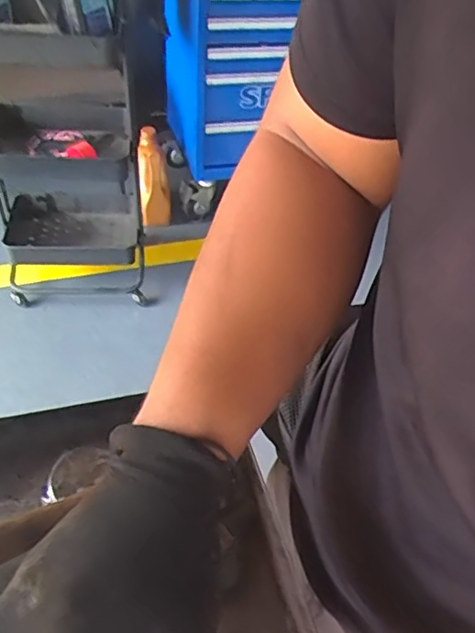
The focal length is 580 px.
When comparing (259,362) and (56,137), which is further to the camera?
(56,137)

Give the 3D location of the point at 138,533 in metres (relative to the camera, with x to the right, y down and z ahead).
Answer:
(-0.045, 0.099, 0.257)

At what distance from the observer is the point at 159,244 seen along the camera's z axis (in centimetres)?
199.5

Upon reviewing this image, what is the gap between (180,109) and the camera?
2075 millimetres

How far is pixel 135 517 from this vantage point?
259mm

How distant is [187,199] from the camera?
81.45 inches

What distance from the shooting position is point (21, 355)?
175.8 cm

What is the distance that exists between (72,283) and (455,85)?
5.563ft

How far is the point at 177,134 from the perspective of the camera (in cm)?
218.4

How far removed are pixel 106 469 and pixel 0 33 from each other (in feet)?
3.953

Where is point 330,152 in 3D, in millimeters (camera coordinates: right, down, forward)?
(55, -95, 348)

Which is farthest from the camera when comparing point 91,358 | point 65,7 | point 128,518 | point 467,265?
point 91,358

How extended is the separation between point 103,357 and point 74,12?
94.7 cm

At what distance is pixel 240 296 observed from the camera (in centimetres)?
32.5

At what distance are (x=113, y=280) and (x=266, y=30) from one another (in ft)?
2.799

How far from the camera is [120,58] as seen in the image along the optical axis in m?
1.406

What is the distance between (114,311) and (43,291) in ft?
0.706

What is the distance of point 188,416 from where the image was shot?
0.289 m

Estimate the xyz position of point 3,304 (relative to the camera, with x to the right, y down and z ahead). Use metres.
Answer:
(-0.697, -0.030, 1.768)

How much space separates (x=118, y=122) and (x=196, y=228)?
52.2cm

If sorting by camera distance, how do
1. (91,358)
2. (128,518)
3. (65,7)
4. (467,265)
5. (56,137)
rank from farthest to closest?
(91,358), (56,137), (65,7), (128,518), (467,265)

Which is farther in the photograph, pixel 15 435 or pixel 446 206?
pixel 15 435

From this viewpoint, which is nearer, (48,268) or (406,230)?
(406,230)
